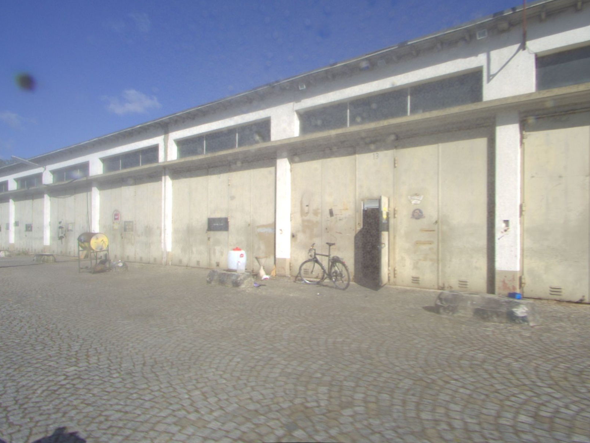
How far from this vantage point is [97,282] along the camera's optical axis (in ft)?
33.0

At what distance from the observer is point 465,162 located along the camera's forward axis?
8.08m

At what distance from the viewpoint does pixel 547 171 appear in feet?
23.5

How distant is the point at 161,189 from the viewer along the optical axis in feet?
49.6

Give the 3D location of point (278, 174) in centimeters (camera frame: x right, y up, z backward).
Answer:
(-49, 138, -1111)

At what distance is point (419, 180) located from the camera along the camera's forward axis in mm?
8670

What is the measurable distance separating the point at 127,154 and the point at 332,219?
11.5m

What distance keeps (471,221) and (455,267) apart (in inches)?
41.4

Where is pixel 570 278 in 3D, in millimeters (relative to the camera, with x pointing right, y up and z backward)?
(5305, -1064, -6868)

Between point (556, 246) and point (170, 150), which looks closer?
point (556, 246)

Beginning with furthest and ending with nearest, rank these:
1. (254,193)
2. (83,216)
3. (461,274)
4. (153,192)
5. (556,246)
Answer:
(83,216) → (153,192) → (254,193) → (461,274) → (556,246)

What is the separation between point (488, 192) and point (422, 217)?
150cm

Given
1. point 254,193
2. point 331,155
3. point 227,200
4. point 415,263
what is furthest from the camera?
point 227,200

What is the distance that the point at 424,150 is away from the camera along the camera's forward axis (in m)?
8.62

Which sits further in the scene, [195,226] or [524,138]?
[195,226]

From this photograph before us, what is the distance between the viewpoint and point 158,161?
15438 millimetres

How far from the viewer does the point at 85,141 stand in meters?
18.2

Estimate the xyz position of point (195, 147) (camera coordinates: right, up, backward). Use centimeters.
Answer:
(-428, 306, -1580)

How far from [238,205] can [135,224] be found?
21.4 ft

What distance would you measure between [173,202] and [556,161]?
1248cm

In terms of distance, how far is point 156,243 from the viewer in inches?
598

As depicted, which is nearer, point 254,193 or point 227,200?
point 254,193

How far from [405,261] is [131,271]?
907 centimetres
